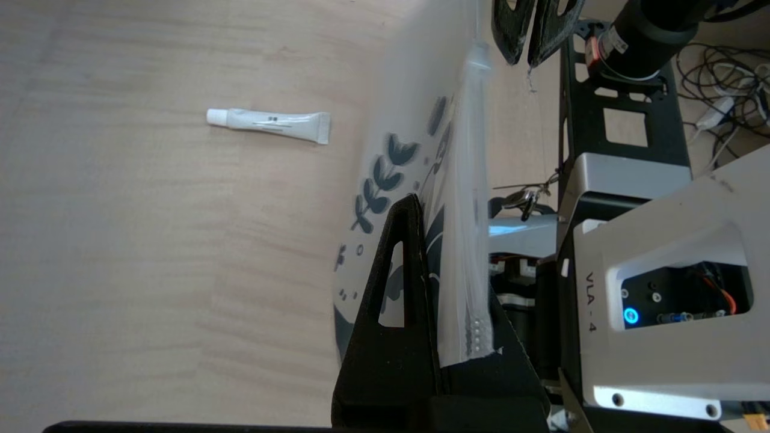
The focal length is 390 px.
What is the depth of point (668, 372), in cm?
27.9
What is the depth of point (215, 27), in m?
0.27
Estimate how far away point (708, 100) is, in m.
1.33
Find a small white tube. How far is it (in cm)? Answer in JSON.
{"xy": [305, 127], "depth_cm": 24.9}
